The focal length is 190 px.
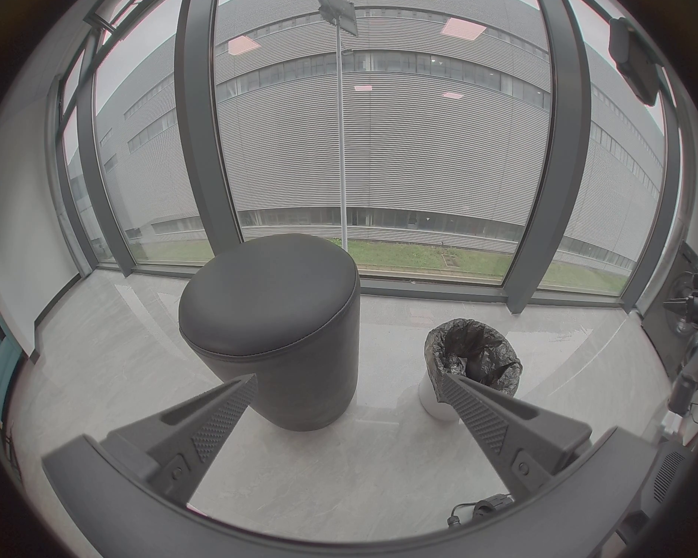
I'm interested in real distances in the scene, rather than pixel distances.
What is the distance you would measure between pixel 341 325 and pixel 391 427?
0.437 meters

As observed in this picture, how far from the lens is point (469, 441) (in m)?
0.392

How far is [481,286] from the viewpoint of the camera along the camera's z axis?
863mm

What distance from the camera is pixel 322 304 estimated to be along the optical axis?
238 millimetres

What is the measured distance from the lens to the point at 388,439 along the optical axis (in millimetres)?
429

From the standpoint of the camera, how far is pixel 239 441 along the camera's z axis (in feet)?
1.319

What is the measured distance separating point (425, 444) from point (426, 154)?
943 millimetres

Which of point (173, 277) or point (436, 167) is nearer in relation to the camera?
point (436, 167)

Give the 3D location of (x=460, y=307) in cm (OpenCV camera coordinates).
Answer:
(52.3, 13.4, 82.0)

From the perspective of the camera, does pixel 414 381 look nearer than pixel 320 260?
No

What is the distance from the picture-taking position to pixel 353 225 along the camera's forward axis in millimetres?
819

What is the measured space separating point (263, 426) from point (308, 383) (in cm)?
39.1

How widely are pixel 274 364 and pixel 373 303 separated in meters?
0.692

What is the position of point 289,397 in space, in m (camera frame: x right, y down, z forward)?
(-0.091, 0.182, 0.259)

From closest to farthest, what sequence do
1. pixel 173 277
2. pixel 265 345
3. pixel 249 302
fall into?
pixel 265 345, pixel 249 302, pixel 173 277

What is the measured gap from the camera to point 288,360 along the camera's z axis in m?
0.205

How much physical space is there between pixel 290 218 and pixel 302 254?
1.946 feet

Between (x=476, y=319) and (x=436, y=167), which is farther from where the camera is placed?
(x=476, y=319)

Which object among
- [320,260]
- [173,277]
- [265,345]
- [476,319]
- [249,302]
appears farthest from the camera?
[173,277]

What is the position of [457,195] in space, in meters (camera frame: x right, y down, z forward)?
(0.433, -0.334, 0.676)

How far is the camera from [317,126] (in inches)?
23.82

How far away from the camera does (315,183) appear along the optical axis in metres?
0.736
